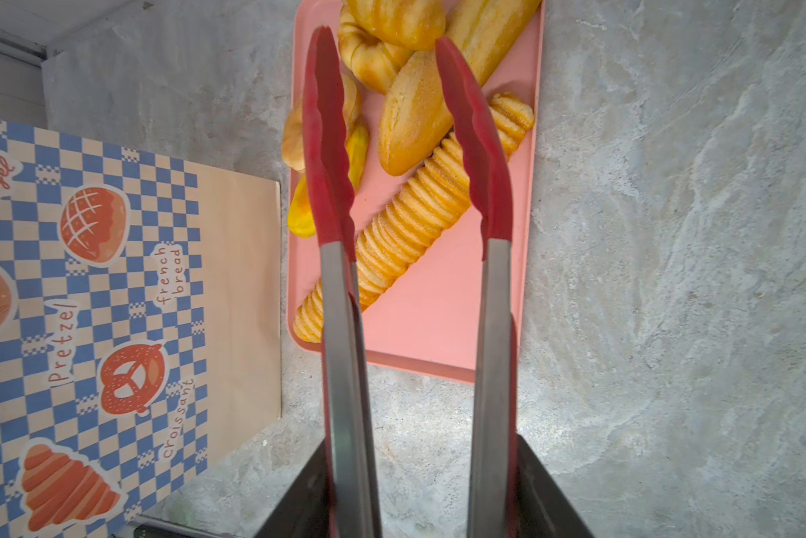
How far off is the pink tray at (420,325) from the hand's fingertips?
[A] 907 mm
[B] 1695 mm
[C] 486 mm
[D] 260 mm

[D]

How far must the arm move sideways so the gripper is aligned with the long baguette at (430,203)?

Right: 3 mm.

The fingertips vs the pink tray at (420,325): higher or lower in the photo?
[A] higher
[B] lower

[B]

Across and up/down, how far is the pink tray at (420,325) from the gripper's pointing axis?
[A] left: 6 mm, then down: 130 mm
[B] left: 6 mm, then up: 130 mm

[A]

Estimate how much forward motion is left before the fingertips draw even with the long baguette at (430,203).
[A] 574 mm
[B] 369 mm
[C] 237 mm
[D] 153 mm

[C]

